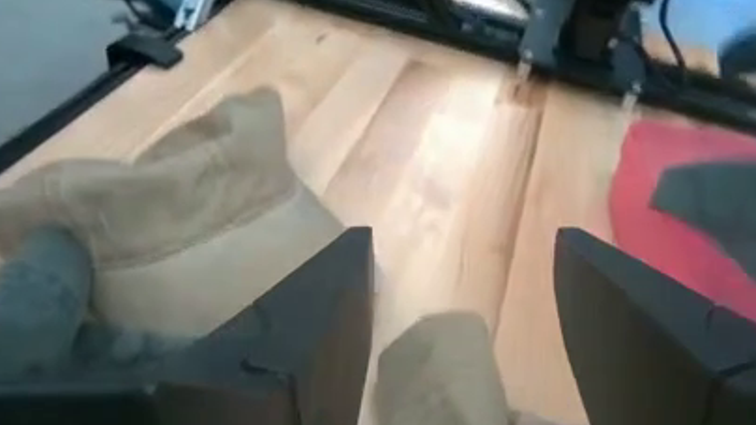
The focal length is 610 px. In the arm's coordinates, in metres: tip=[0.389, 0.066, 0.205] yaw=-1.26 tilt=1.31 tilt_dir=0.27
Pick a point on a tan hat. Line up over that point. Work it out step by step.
Tan hat: pixel (203, 225)
Going straight down, the gripper lands: below the image
Offset right in the image ≈ -0.094 m
Offset up in the image ≈ 0.154 m
Image right, in the arm's axes = (cos(yaw), sin(yaw)) = (cos(-1.26), sin(-1.26)) = (0.306, -0.952)
Image up, in the arm's axes = (-sin(yaw), cos(yaw)) = (0.952, 0.306)
Move = offset right * image right + offset up * image up = -0.094 * (0.306, -0.952) + 0.154 * (0.952, 0.306) = (0.118, 0.137) m
Target = tip + move = (0.389, 0.066) + (0.118, 0.137) = (0.507, 0.203) m
Distance to move = sqrt(0.118^2 + 0.137^2) = 0.181 m
Lined up to begin with (within 0.02 m)? 0.181 >= 0.02, so no
